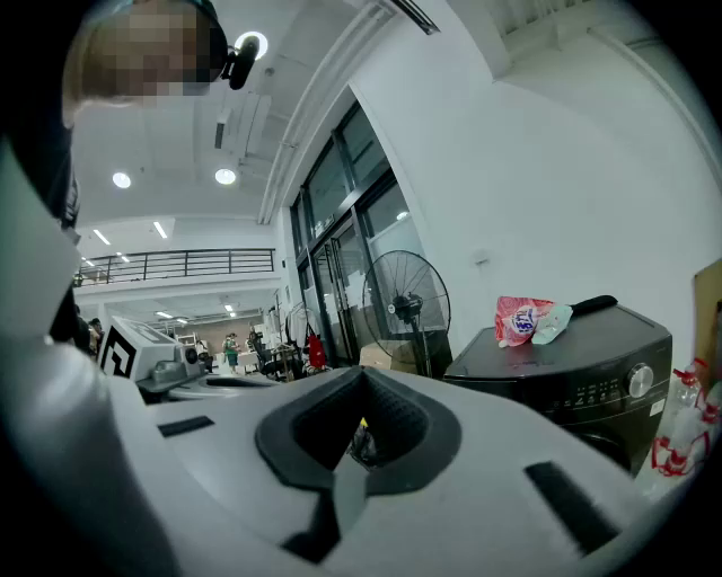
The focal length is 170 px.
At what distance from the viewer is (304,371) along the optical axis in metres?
3.00

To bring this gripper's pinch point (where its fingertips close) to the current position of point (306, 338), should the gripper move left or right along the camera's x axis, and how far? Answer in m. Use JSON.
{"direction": "left", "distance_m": 1.050}

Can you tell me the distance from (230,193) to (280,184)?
148.9 cm

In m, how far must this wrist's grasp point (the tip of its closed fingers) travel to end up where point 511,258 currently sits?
1.16

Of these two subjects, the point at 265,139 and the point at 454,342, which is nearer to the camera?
the point at 454,342

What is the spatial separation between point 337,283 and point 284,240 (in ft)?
7.66

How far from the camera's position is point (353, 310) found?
2.69 meters

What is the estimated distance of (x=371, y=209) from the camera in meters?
2.29

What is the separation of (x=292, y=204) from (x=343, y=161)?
8.246ft

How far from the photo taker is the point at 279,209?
443.0cm

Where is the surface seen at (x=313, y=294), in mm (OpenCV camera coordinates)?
(-1070, 203, 3632)

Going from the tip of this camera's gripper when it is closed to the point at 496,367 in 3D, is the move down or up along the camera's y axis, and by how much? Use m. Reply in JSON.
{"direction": "down", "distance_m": 0.165}

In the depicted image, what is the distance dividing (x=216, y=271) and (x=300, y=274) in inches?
96.48

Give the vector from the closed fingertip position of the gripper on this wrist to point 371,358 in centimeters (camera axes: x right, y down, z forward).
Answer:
(10.4, 68.3, 151.3)

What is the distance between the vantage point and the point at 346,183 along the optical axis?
8.341 feet

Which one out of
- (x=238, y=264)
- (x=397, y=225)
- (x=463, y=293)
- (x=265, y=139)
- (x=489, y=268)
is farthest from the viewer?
(x=238, y=264)

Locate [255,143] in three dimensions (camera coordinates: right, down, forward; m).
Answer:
(-2.455, -3.277, 2.852)

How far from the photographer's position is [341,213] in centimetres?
257.1

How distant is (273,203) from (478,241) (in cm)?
524.2

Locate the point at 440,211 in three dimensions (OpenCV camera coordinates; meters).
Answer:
(0.583, -0.552, 1.142)

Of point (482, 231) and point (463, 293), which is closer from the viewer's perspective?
point (482, 231)

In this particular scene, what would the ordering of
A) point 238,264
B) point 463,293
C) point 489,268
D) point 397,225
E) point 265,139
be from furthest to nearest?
point 238,264 → point 265,139 → point 397,225 → point 463,293 → point 489,268

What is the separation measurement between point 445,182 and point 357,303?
1.98 m

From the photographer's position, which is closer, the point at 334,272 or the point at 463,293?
the point at 463,293

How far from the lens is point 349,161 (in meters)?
2.65

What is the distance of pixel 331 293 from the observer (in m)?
3.11

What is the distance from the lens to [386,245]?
2066mm
